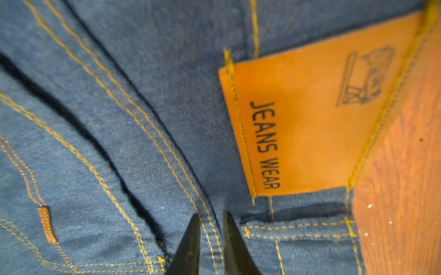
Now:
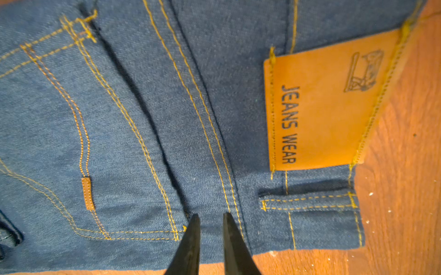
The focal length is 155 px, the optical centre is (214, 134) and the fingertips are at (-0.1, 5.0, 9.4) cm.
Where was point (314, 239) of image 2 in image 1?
[306, 271]
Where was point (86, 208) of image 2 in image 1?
[48, 241]
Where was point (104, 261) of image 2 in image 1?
out of view
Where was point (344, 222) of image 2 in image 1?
[341, 253]
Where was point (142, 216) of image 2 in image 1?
[112, 247]
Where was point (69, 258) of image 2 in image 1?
out of view
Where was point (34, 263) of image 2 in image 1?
out of view
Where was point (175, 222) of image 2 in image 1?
[148, 253]
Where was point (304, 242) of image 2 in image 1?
[294, 274]
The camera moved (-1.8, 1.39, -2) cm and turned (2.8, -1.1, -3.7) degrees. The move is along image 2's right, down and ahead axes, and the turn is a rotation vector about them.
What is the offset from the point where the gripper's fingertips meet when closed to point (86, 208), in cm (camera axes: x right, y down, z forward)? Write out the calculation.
In image 1: (48, 241)
Lens distortion: small
Without the rotation = (48, 241) rotated by (-2.8, 1.1, 3.7) degrees = (42, 239)
Disparity in x = 42 − 86 = -44 px
Pixels from centre = 42 − 214 = -172 px
Depth = (focal length × move right − pixels from centre × move ahead) / disparity = (155 × (-1.8) − (-172) × (-2)) / (-44) = (-279 − 344) / (-44) = -623 / (-44) = 14.2 cm
Right of the camera ≈ -11.8 cm
Down from the camera ≈ 6.4 cm
Offset = (right, down, depth) − fingertips = (-11.8, 6.4, 14.2) − (-0.1, 5.0, 9.4) = (-11.7, 1.4, 4.8) cm
Between the fingers? no
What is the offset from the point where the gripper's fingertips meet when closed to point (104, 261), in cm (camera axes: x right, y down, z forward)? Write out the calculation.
In image 1: out of view, so can't triangulate
Estimated depth ≈ 16.6 cm
Right of the camera ≈ -11.8 cm
Down from the camera ≈ 12.8 cm
Offset = (right, down, depth) − fingertips = (-11.8, 12.8, 16.6) − (-0.1, 5.0, 9.4) = (-11.7, 7.8, 7.2) cm
Between the fingers? no
